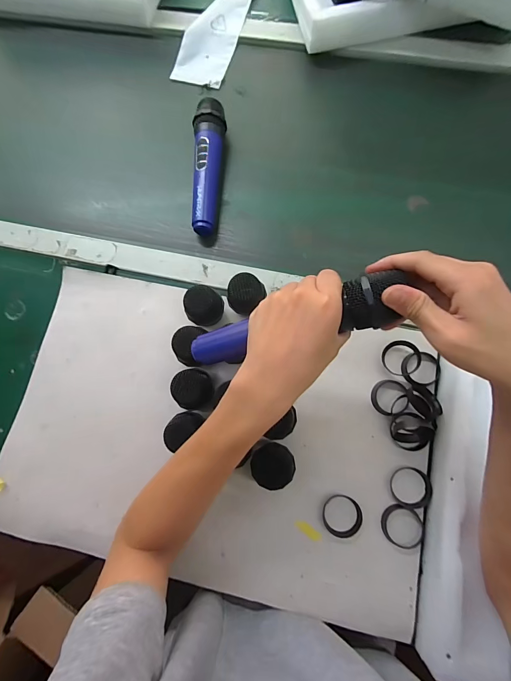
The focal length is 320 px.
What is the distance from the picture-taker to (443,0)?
1.477ft

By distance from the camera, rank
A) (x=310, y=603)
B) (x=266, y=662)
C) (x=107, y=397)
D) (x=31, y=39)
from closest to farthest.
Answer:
(x=266, y=662) < (x=310, y=603) < (x=107, y=397) < (x=31, y=39)

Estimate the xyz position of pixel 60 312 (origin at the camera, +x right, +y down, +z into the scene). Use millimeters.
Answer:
(-273, -39, 446)

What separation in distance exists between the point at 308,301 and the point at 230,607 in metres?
0.374

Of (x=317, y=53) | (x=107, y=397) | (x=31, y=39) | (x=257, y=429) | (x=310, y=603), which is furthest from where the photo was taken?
(x=31, y=39)

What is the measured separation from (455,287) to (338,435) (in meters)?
0.234

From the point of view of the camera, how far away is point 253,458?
0.363m

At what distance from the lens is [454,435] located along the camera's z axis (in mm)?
345

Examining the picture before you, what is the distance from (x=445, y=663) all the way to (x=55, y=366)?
0.538 metres

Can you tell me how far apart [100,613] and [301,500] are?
22.1 cm

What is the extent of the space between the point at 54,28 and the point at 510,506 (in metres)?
1.044

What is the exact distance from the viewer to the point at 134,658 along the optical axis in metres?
0.231

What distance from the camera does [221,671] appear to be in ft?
0.974

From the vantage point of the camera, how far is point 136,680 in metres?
0.226

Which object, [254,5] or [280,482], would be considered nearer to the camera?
[280,482]

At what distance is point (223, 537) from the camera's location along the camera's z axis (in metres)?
0.379

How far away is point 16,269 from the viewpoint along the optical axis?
462mm

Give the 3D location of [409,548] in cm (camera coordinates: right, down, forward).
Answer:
(17.3, 23.3, 35.8)

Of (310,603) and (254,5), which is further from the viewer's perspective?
(254,5)

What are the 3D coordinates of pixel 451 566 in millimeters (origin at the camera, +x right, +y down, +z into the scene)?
(195, 226, 319)

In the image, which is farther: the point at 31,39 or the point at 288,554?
the point at 31,39

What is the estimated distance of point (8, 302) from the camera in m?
0.453

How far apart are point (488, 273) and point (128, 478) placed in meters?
0.430
